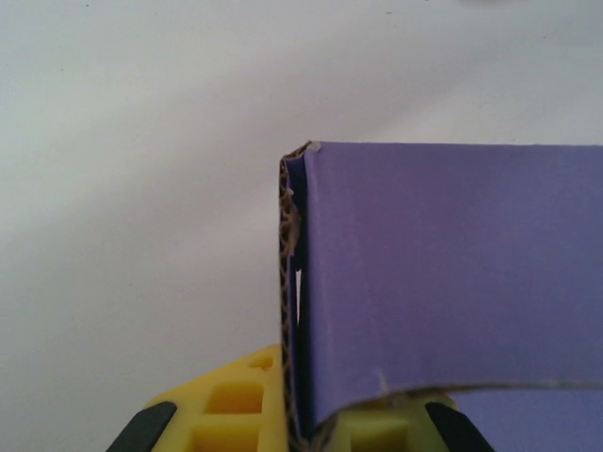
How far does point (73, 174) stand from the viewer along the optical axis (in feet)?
0.577

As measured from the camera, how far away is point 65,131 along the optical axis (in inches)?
7.58

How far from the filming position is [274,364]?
80 mm

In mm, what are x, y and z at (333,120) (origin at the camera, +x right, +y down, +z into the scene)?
(20, -62, 216)

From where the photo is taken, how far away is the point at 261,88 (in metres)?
0.228

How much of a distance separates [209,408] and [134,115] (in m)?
0.183

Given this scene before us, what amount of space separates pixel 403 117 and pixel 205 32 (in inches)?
6.04

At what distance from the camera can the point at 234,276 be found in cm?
15.2

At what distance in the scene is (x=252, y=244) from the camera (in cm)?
16.1

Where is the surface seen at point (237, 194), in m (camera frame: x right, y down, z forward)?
(-0.029, -0.015, 0.177)

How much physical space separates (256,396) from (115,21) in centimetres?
28.8

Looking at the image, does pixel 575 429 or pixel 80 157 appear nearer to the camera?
pixel 575 429

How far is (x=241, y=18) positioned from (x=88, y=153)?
6.50 inches

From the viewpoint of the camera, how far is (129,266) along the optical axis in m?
0.150

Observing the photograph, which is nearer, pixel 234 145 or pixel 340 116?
pixel 234 145

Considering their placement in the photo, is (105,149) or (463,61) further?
(463,61)

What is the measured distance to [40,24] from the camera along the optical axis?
24.9 cm
